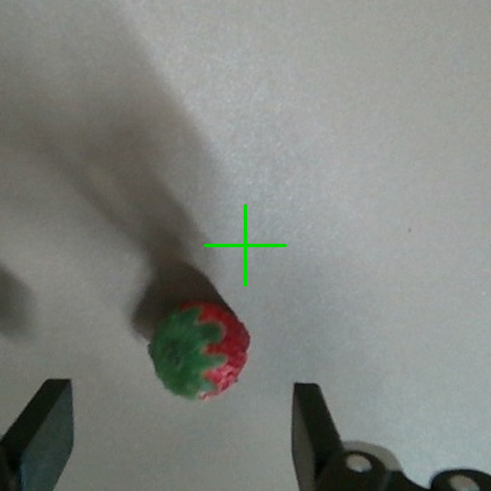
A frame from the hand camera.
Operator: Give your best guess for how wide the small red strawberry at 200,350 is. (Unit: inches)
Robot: Approximately 1.2in.
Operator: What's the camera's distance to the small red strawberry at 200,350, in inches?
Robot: Approximately 6.7in.
